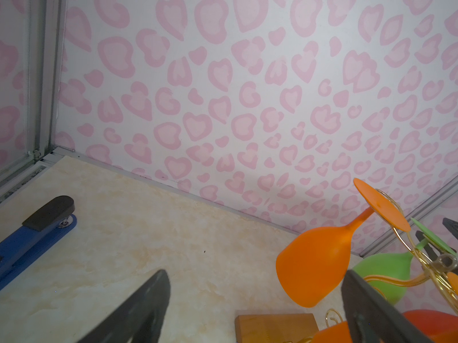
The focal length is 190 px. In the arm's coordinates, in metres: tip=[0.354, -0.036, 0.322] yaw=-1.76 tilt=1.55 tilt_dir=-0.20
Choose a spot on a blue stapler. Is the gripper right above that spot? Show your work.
Blue stapler: pixel (50, 223)
Where the gripper would land: below the picture
Offset right in the picture ~ -0.209 m
Offset up in the picture ~ 0.164 m
Picture right, in the arm's axes = (cos(yaw), sin(yaw)) = (cos(-1.76), sin(-1.76)) = (-0.188, -0.982)
Picture up, in the arm's axes = (-sin(yaw), cos(yaw)) = (0.982, -0.188)
Move = offset right * picture right + offset up * picture up = -0.209 * (-0.188, -0.982) + 0.164 * (0.982, -0.188) = (0.200, 0.174) m
Target = tip + move = (0.354, -0.036) + (0.200, 0.174) = (0.554, 0.138) m
Distance to move = sqrt(0.200**2 + 0.174**2) = 0.265 m
Lined up (within 0.02 m)? 0.265 >= 0.02, so no
